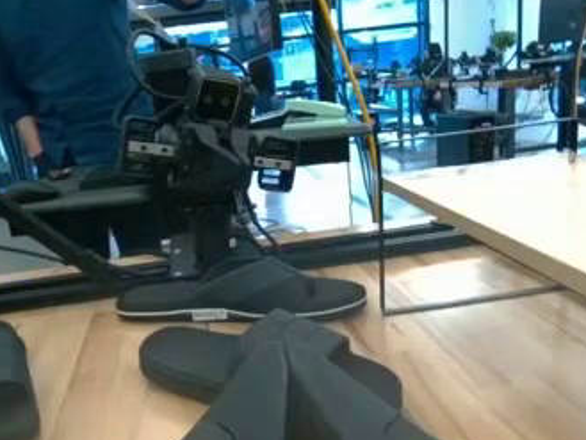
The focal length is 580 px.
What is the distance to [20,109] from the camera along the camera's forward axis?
1393mm

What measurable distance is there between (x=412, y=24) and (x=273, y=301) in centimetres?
415.0

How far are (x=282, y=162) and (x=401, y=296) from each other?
204 millimetres

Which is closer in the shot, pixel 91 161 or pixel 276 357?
pixel 276 357

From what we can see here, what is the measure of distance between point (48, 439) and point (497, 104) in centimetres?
434.2

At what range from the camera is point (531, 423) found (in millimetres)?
417

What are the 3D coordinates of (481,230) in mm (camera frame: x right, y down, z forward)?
(122, 8, 393)

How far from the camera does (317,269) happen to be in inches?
30.65

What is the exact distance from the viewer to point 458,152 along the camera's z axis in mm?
4580

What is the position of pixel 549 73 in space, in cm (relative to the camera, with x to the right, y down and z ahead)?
(164.8, -93.8, 399.5)

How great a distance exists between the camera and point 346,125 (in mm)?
1054

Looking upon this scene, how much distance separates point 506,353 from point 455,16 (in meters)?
4.298

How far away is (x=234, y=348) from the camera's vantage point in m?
0.506

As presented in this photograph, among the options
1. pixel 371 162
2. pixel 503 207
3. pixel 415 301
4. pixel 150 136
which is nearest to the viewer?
pixel 503 207

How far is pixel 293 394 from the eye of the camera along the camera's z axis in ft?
0.279

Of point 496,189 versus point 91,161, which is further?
point 91,161

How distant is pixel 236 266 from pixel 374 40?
13.124ft

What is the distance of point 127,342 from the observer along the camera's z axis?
59.4 cm

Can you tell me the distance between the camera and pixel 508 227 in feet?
1.236

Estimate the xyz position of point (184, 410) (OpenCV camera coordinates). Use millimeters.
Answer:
(-89, 156, 457)

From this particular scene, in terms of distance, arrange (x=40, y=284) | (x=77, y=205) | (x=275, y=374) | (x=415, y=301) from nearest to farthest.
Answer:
(x=275, y=374) → (x=415, y=301) → (x=40, y=284) → (x=77, y=205)

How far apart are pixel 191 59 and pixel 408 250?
0.393 meters

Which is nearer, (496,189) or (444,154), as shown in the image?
(496,189)
